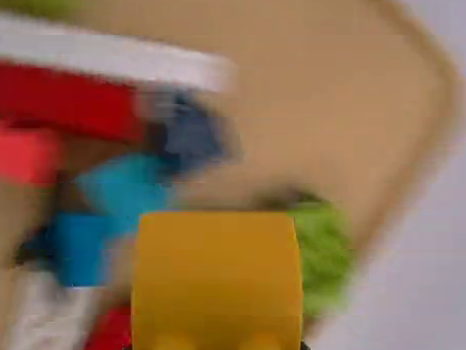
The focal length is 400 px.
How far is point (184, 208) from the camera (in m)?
0.210
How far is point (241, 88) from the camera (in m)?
0.209
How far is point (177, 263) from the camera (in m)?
0.080
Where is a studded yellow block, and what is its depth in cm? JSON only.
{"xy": [217, 298], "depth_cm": 7.7}
